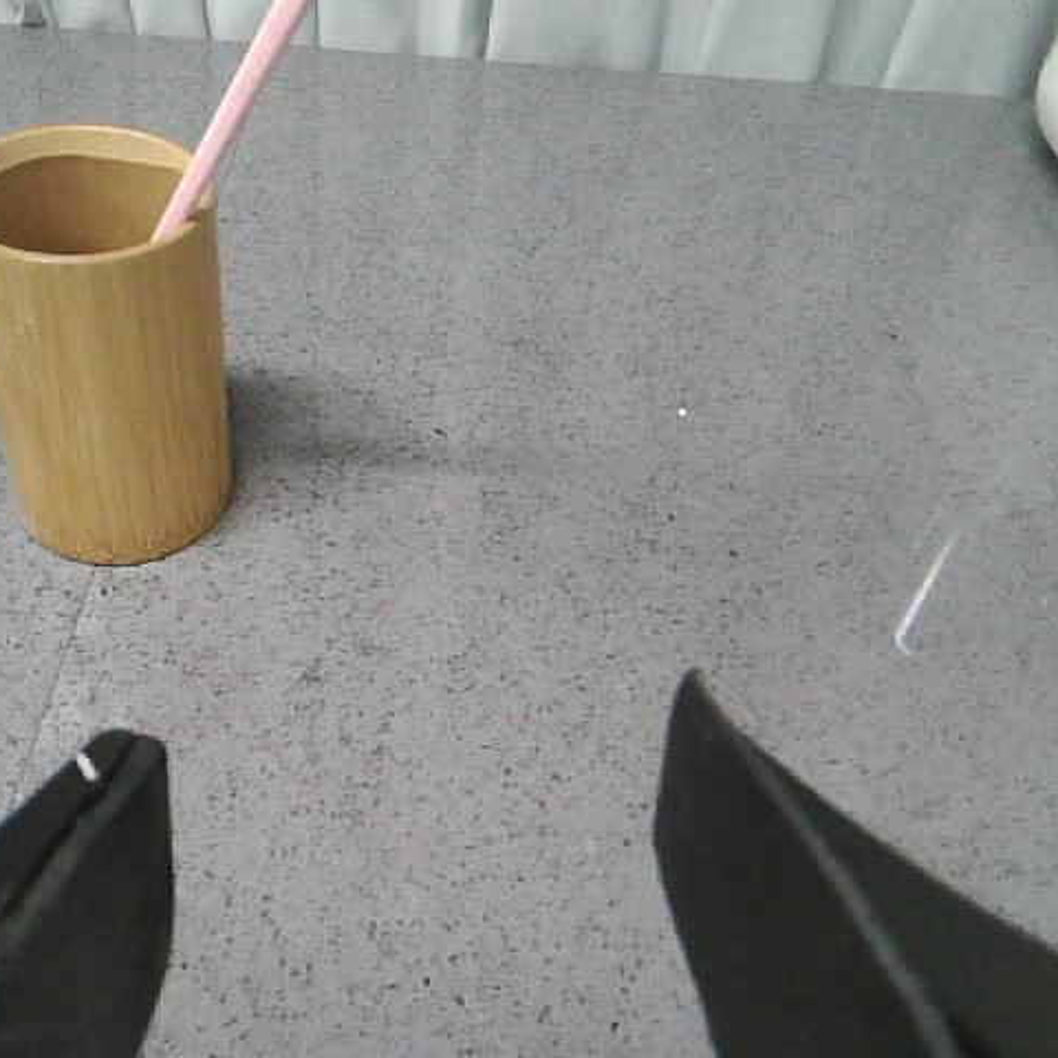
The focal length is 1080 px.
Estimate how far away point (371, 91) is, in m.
0.671
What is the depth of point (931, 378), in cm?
49.7
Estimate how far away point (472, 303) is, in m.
0.523
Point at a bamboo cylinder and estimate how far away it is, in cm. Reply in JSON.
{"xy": [98, 351], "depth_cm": 32.7}
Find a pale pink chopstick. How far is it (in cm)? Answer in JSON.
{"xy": [236, 104], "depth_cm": 29.1}
